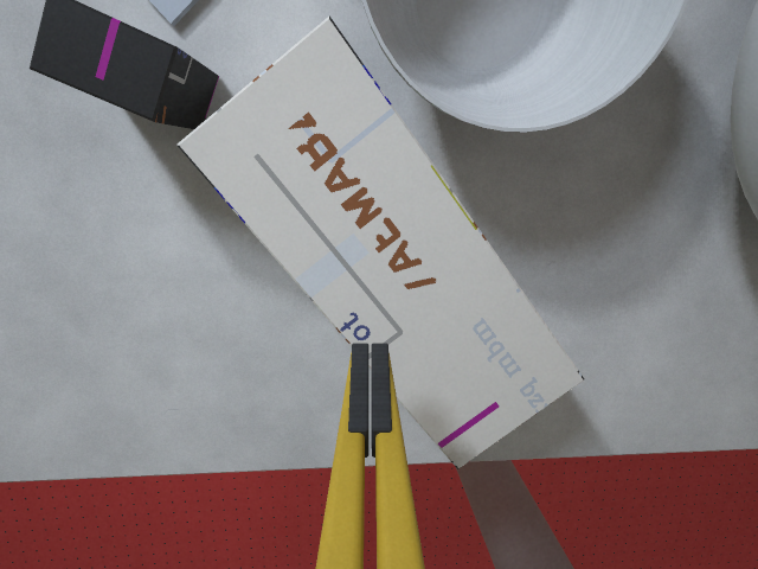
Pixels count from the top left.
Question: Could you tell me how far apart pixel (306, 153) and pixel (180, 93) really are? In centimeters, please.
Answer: 4.9

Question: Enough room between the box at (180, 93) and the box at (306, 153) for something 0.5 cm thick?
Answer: yes

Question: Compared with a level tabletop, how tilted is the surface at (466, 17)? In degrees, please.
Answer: 0

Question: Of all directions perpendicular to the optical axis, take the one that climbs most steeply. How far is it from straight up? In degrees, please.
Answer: 74

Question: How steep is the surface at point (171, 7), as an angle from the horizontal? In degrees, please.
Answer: 0

